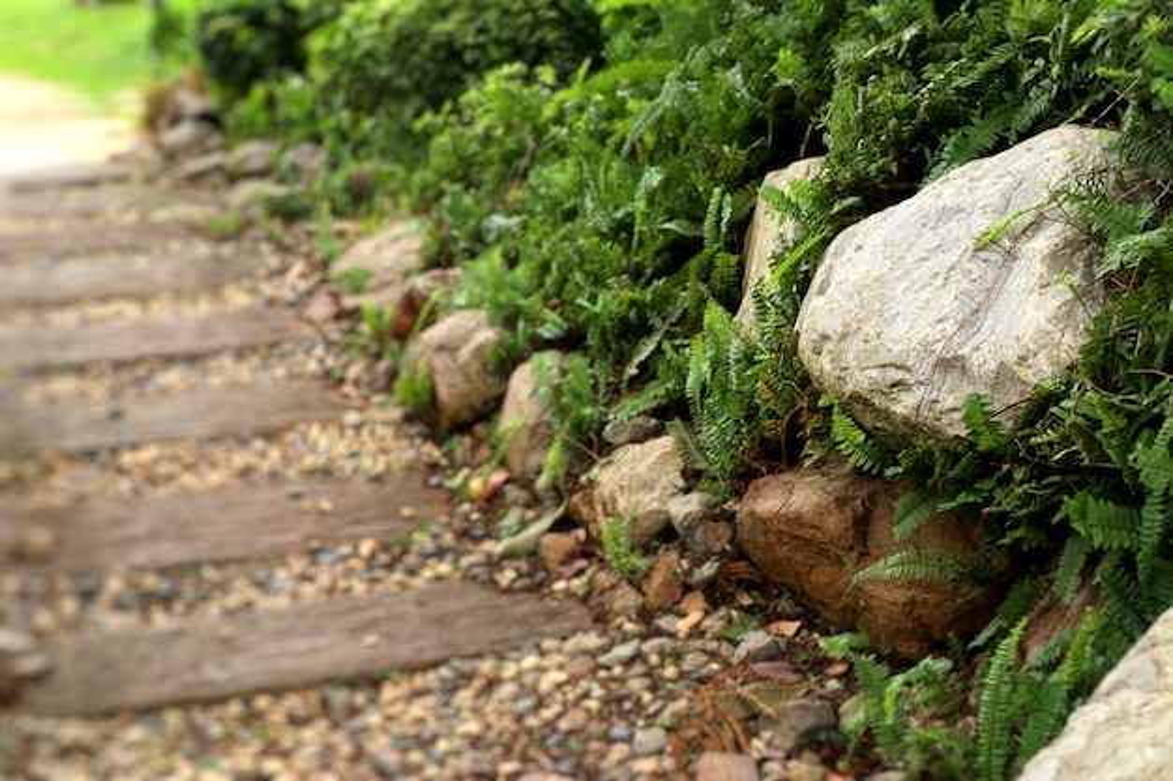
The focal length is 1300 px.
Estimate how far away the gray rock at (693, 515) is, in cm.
431.2
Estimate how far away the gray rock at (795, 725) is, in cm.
349.6
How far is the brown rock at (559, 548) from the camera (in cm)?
471.1
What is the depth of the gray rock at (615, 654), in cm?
405.9
